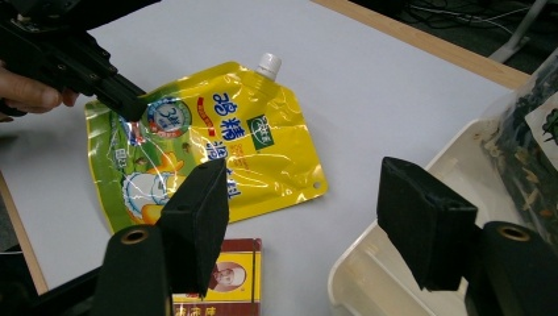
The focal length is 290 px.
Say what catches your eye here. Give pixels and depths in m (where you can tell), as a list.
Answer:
- tray (395,262): 0.232 m
- pouch (217,152)

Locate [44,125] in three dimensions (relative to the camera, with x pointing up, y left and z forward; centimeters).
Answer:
(4.0, 29.1, 35.3)

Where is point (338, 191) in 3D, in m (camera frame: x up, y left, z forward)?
(-0.033, -0.059, 0.281)

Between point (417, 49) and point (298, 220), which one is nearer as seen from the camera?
point (298, 220)

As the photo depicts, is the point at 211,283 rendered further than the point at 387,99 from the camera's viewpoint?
No

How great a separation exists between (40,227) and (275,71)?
0.893ft

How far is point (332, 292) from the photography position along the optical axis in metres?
0.18

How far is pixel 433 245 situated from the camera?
0.07 m

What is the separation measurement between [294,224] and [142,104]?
6.93 inches

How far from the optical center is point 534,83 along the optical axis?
210mm

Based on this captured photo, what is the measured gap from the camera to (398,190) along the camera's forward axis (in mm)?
86

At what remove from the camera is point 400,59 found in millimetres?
394

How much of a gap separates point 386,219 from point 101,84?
261 mm

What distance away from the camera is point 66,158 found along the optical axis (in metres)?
0.32

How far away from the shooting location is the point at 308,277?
23.6cm

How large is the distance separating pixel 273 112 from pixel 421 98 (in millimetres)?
195

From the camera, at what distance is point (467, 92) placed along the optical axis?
0.35 meters

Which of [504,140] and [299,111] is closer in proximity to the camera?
[504,140]
